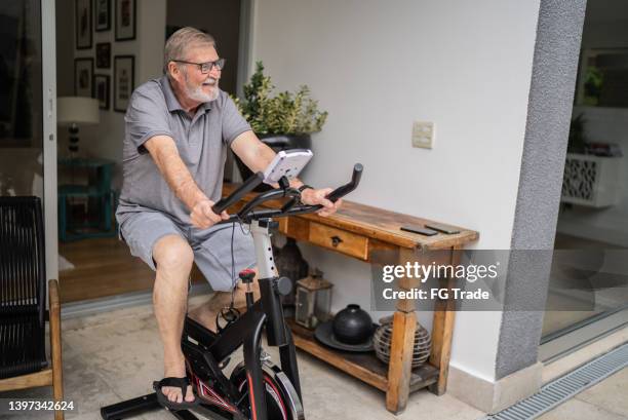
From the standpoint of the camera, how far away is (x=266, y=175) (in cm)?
162

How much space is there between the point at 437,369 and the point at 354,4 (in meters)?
1.87

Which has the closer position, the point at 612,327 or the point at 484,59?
the point at 484,59

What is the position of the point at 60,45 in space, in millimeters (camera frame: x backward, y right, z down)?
(-6582, -2801, -1811)

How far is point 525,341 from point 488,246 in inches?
21.0

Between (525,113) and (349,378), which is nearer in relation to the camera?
(525,113)

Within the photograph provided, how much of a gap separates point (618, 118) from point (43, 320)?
12.2 feet

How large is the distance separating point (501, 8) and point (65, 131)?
4806mm

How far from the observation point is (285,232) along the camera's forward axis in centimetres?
295

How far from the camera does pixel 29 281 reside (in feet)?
8.25

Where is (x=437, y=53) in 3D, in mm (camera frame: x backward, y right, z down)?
(-2754, 571, -720)

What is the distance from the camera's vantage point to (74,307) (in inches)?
131

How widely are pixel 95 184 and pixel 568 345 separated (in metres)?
4.29

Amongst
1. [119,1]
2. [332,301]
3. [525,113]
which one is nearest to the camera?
[525,113]

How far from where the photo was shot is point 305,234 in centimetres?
285

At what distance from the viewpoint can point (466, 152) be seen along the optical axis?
2664 millimetres

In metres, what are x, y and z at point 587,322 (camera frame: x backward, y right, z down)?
(-3.55, 1.63, 0.67)

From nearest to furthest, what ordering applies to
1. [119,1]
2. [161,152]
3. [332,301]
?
[161,152]
[332,301]
[119,1]

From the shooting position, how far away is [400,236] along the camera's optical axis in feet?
7.96

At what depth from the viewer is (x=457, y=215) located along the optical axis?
2727 mm

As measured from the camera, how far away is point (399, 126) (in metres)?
2.95

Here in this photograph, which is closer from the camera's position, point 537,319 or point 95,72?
point 537,319

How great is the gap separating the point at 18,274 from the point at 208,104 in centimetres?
110
